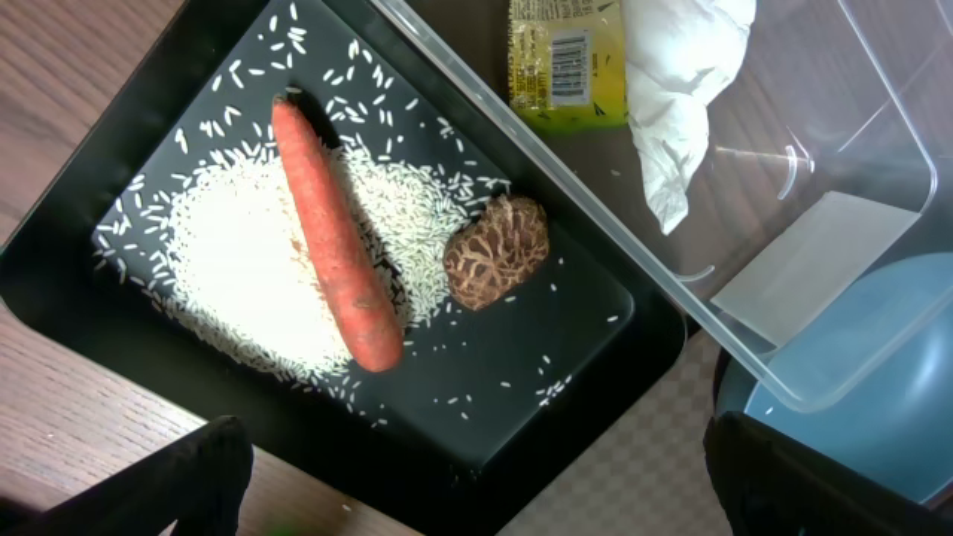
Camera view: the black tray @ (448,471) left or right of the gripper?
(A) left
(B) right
(A)
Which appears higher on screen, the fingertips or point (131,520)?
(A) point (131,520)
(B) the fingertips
(B)
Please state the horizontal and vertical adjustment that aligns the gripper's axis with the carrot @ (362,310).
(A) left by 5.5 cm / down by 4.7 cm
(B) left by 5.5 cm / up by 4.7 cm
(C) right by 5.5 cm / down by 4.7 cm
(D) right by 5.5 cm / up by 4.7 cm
(A)
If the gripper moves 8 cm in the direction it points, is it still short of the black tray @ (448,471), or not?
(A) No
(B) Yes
(B)
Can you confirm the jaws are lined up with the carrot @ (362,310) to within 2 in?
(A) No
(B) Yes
(A)
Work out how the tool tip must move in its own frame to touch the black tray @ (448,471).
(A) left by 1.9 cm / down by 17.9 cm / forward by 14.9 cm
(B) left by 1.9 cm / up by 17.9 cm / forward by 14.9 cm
(A)
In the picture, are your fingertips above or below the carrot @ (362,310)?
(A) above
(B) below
(B)
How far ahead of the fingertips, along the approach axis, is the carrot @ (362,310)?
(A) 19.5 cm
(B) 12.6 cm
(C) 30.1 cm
(B)
